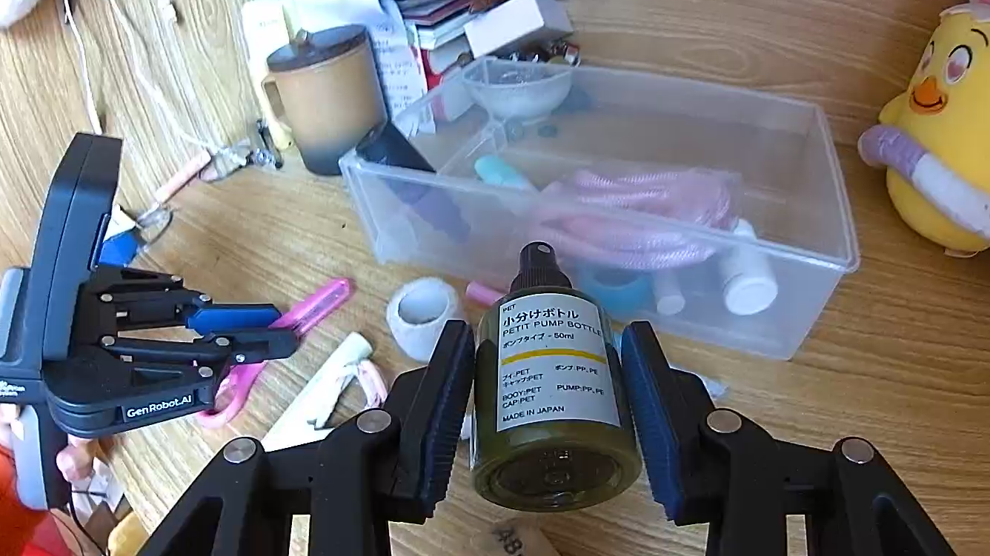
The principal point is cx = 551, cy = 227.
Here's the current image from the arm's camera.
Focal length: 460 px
> in camera coordinates (x right, y down, z forward), what is the position of the white label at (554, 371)? use meters.
(0.003, 0.033, 0.098)
> Report x, y, z in meters for the scissors, relative to the camera, with axes x right, y down, z forward.
(-0.133, 0.050, 0.243)
